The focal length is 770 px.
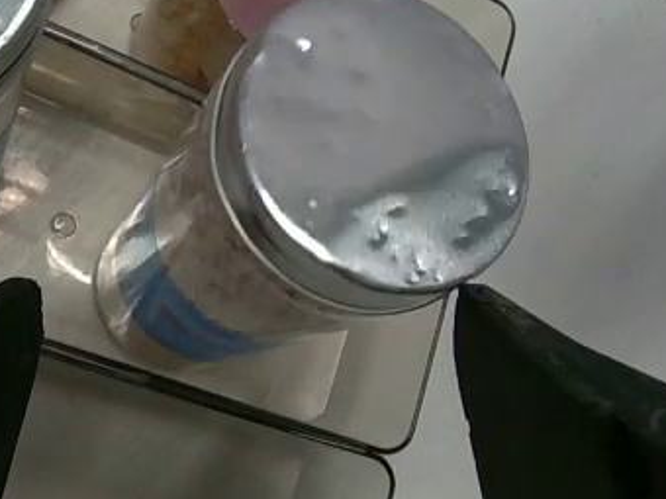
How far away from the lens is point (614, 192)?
367mm

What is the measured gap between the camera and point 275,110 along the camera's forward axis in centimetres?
12.7

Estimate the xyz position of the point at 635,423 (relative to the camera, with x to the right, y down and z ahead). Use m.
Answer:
(0.031, 0.018, 0.084)

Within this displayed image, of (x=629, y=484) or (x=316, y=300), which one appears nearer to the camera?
(x=629, y=484)

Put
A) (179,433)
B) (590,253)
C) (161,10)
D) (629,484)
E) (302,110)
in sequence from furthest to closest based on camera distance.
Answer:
1. (590,253)
2. (179,433)
3. (161,10)
4. (302,110)
5. (629,484)

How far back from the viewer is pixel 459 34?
0.144 metres

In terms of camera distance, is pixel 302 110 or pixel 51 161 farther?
pixel 51 161

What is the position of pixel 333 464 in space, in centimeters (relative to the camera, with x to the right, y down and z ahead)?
(0.0, 8.0, 29.1)

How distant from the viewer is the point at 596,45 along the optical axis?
0.372 m

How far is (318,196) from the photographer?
0.419 ft

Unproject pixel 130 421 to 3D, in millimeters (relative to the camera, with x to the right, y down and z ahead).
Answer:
(-69, 58, 259)

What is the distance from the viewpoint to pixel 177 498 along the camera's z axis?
264 mm

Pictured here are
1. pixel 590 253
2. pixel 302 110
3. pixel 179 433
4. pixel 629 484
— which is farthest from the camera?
pixel 590 253

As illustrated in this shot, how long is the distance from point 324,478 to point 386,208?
0.181 m

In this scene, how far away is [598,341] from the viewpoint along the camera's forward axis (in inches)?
13.93

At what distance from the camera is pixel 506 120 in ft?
0.481

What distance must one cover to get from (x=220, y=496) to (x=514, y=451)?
7.01 inches

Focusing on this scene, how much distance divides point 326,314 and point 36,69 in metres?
0.164

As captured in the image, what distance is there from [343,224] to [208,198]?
0.024 meters

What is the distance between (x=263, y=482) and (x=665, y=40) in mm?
293

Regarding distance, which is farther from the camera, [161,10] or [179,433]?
[179,433]

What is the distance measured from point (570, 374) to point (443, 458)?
0.224m

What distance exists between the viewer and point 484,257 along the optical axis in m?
0.141
